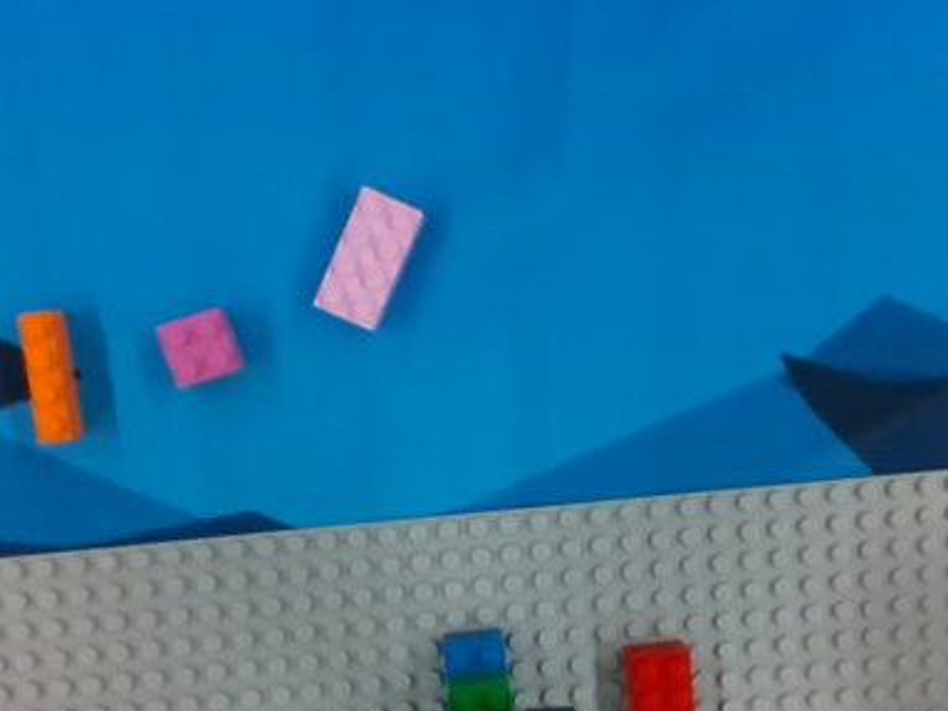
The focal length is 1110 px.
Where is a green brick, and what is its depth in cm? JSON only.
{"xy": [478, 692], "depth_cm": 28.7}
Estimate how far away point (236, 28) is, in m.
0.278
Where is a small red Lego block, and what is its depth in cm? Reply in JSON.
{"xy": [659, 680], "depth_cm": 29.4}
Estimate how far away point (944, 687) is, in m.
0.308
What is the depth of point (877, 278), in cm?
29.4
